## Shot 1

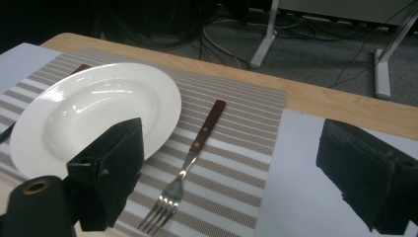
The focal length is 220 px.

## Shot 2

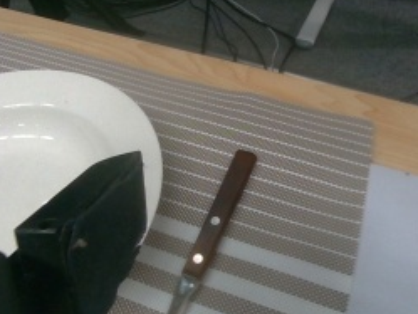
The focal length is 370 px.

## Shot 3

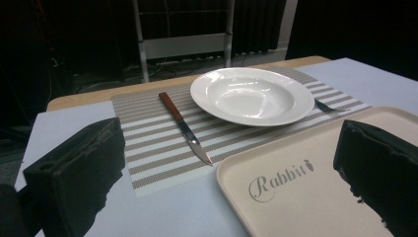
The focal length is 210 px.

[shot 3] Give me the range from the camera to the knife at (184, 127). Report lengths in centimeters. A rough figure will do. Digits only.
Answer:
33
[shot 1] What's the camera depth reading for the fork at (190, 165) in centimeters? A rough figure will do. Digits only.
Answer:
27
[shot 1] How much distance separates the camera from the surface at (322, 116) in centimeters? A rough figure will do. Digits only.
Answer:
34
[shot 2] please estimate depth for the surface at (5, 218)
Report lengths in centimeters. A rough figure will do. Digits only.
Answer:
26
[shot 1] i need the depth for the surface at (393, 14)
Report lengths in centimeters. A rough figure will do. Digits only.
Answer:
122
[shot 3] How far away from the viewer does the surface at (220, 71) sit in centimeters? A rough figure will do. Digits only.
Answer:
45
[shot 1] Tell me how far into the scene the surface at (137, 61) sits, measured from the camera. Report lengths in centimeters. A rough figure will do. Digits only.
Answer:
44
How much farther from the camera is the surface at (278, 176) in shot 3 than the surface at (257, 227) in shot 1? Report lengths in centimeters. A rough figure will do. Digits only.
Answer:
4
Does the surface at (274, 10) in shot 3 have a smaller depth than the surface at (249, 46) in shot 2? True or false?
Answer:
false
